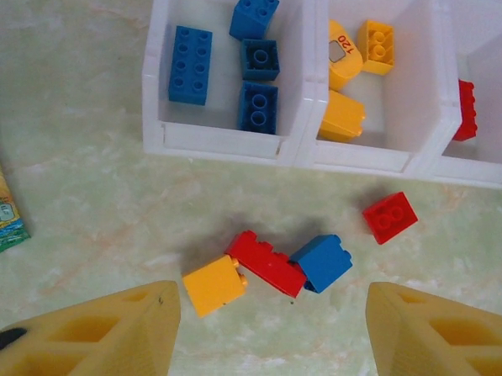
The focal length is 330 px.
If a tape measure were stretched from the blue brick at x=321, y=262 to the yellow brick at x=214, y=284, which way would it unroll in the image, left or right?

left

To keep a tool well away from the yellow brick at x=214, y=284, on which side of the blue brick at x=321, y=262 should it wait, left or right in the image?

right

